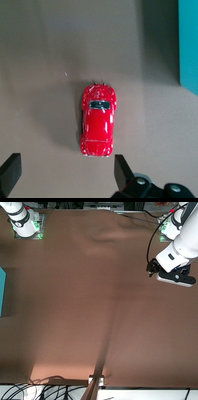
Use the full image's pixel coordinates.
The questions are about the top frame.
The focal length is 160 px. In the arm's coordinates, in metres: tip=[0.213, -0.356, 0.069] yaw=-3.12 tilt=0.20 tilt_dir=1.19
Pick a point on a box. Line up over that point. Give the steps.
Box: pixel (195, 45)
Where the gripper would land: (76, 123)
Offset right in the picture ≈ 0.125 m
Offset up in the picture ≈ 0.109 m
Picture right, in the arm's axes = (cos(yaw), sin(yaw)) = (cos(-3.12), sin(-3.12)) = (-1.000, -0.022)
Picture up, in the arm's axes = (-sin(yaw), cos(yaw)) = (0.022, -1.000)
Move = offset right · picture right + offset up · picture up = 0.125 · (-1.000, -0.022) + 0.109 · (0.022, -1.000) = (-0.123, -0.112) m
Target = tip + move = (0.213, -0.356) + (-0.123, -0.112) = (0.090, -0.468) m
Length of the move = √((-0.123)² + (-0.112)²) = 0.166 m
Lined up to begin with (within 0.02 m)? 0.166 ≥ 0.02, so no
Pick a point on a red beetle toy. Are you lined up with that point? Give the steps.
Red beetle toy: pixel (97, 119)
Where the gripper would land: (76, 123)
Offset right in the picture ≈ 0.030 m
Offset up in the picture ≈ 0.022 m
Picture right, in the arm's axes = (cos(yaw), sin(yaw)) = (cos(-3.12), sin(-3.12)) = (-1.000, -0.022)
Picture up, in the arm's axes = (-sin(yaw), cos(yaw)) = (0.022, -1.000)
Move = offset right · picture right + offset up · picture up = 0.030 · (-1.000, -0.022) + 0.022 · (0.022, -1.000) = (-0.030, -0.023) m
Target = tip + move = (0.213, -0.356) + (-0.030, -0.023) = (0.183, -0.379) m
Length of the move = √((-0.030)² + (-0.023)²) = 0.038 m
Lined up (within 0.02 m)? 0.038 ≥ 0.02, so no
